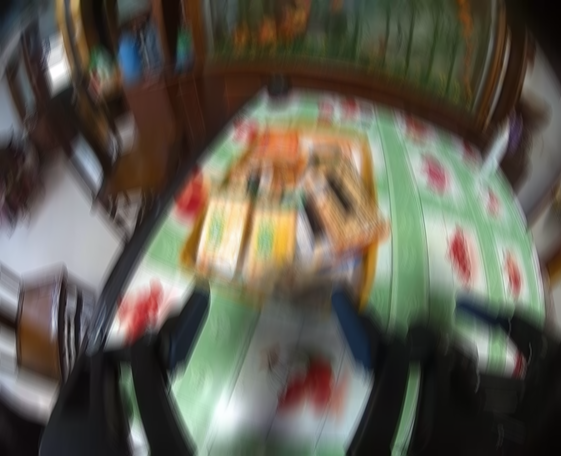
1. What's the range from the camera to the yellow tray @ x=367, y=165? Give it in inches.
The yellow tray @ x=367, y=165 appears at a camera distance of 11.0 inches.
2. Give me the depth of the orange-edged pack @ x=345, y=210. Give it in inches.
The camera is separated from the orange-edged pack @ x=345, y=210 by 7.8 inches.
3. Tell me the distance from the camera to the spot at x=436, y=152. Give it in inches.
The depth of the spot at x=436, y=152 is 14.8 inches.
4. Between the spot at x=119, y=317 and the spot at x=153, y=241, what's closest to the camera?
Of the spot at x=119, y=317 and the spot at x=153, y=241, the lower depth value goes to the spot at x=119, y=317.
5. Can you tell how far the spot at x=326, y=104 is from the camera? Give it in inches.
The distance between the lens and the spot at x=326, y=104 is 18.7 inches.
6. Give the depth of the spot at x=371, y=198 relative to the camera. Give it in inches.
The z-distance from the camera to the spot at x=371, y=198 is 9.3 inches.
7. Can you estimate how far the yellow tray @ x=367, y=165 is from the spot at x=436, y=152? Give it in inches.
Taking depth into account, the spot at x=436, y=152 and the yellow tray @ x=367, y=165 are 11.4 inches apart.
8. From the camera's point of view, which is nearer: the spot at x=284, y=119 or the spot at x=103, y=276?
Measured from the camera, the closer of the spot at x=284, y=119 and the spot at x=103, y=276 is the spot at x=284, y=119.
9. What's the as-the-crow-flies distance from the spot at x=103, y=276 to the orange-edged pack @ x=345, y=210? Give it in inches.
The direct distance between the spot at x=103, y=276 and the orange-edged pack @ x=345, y=210 works out to 50.7 inches.
